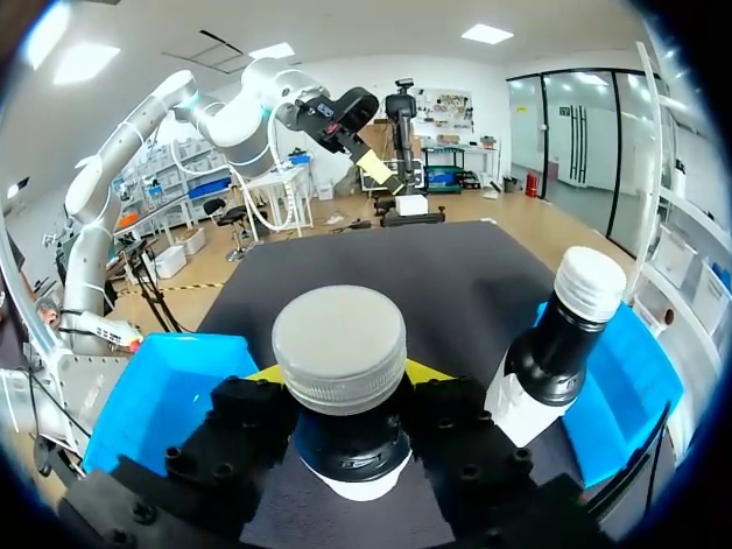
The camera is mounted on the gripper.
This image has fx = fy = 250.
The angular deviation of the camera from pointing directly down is 58 deg.
